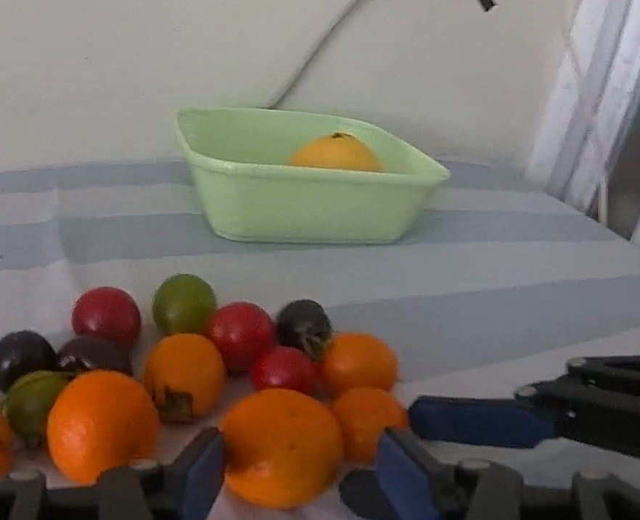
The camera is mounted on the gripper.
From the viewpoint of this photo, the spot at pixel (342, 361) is 204 millimetres away.
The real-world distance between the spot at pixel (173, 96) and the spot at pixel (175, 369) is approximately 326 millimetres.
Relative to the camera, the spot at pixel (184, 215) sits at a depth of 352 millimetres.
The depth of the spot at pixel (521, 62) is 590 millimetres.
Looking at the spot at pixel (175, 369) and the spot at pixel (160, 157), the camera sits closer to the spot at pixel (175, 369).
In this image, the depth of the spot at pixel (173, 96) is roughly 444 millimetres.
